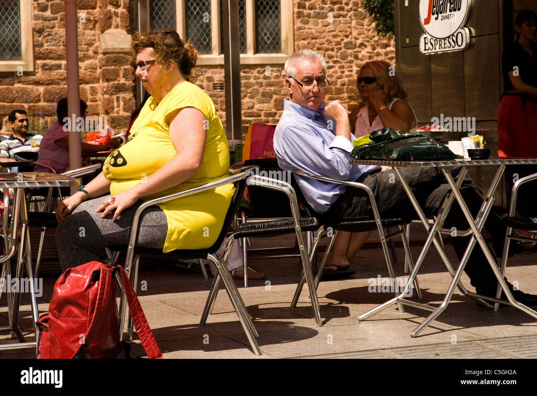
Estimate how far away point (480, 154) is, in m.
7.578
